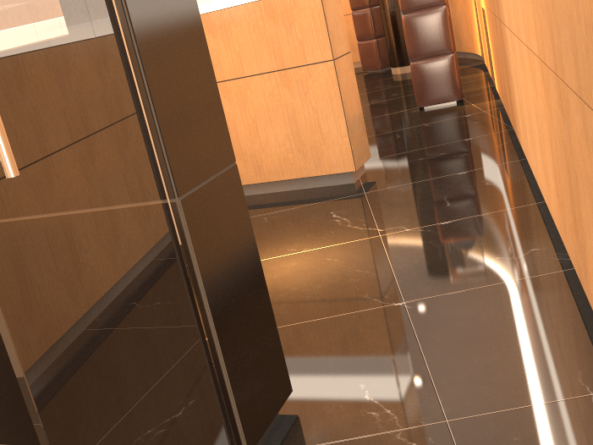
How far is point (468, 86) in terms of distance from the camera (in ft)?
28.8

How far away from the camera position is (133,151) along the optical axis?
6.52 feet

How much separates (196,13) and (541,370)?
168cm

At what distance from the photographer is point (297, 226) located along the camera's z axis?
4.93 metres

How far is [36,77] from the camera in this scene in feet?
5.19

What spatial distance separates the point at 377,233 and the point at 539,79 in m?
1.42

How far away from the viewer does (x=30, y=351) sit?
1415 mm

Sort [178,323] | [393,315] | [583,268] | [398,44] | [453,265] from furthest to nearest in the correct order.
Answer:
[398,44] → [453,265] → [393,315] → [583,268] → [178,323]

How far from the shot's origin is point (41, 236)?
4.96 ft

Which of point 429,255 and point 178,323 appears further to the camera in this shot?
point 429,255

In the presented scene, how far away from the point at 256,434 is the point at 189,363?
1.58 feet

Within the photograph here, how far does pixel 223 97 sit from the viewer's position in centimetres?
576

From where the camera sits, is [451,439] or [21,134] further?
[451,439]

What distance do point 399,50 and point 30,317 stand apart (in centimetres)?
1025

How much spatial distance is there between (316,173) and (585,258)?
315cm

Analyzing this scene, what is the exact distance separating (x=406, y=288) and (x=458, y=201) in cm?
128

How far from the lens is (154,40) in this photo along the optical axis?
212 centimetres

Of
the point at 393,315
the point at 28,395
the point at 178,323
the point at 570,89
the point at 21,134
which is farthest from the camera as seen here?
the point at 393,315

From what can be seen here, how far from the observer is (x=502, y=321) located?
3.04 metres

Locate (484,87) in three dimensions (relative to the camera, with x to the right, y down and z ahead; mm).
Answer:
(2102, -1511, 8465)

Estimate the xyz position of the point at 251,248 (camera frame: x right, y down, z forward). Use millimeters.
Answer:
(-153, 88, 2558)

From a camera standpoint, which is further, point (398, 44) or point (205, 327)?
point (398, 44)

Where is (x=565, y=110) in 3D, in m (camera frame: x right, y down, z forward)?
(0.94, -0.39, 2.64)
